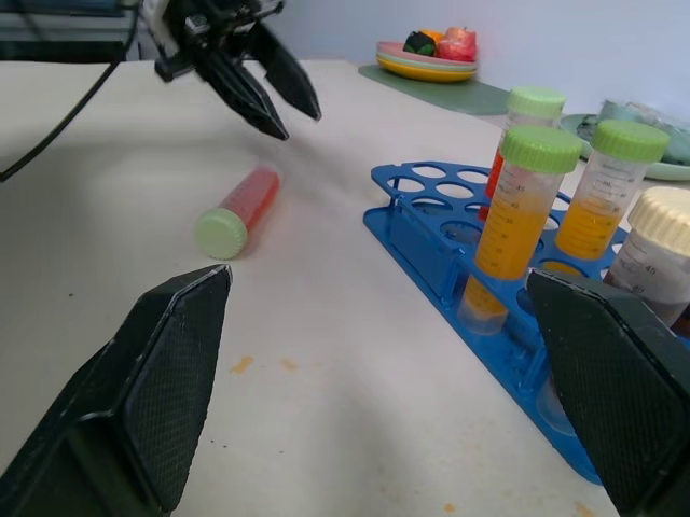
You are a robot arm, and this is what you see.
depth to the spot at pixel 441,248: 26 centimeters.
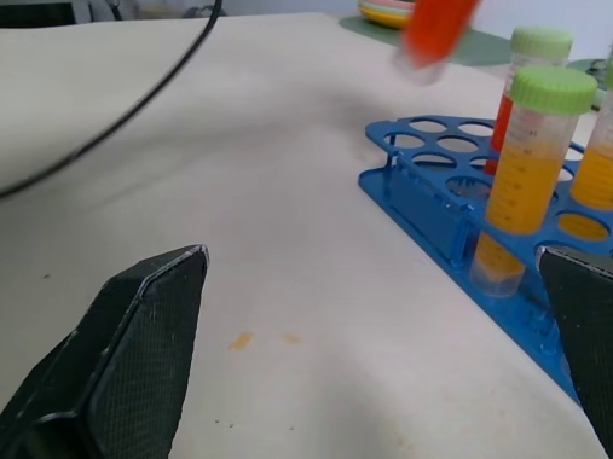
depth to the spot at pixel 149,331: 7 centimeters.
